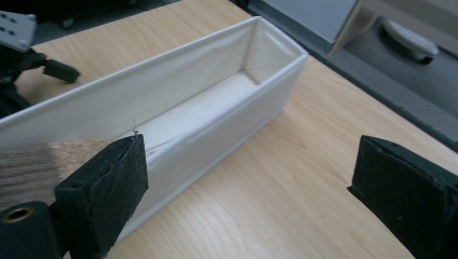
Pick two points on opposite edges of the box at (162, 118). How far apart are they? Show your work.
Actual size ≈ 14.8 cm
Edge pixels: (139, 62), (189, 184)
Size in pixels = sqrt((189 - 139)^2 + (184 - 62)^2) = 132 px
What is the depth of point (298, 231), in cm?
27.0
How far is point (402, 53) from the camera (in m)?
1.591
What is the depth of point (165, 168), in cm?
21.3
